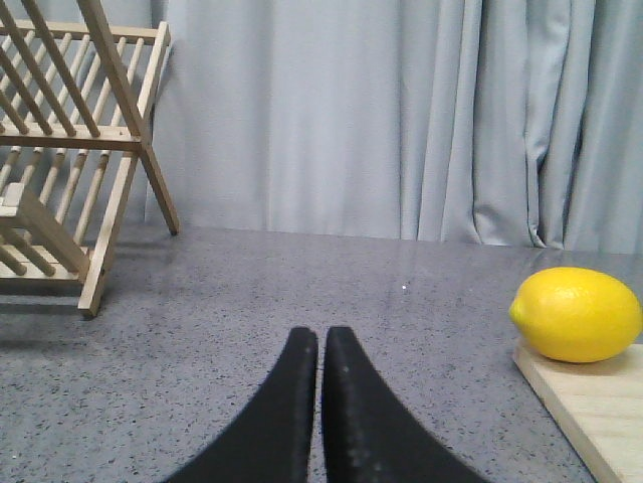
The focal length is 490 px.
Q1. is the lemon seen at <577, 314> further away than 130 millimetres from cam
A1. yes

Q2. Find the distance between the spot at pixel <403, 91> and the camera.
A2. about 697 millimetres

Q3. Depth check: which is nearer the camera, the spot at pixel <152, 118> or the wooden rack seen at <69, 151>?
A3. the wooden rack seen at <69, 151>

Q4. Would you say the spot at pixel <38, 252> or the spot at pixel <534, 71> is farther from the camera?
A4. the spot at pixel <534, 71>

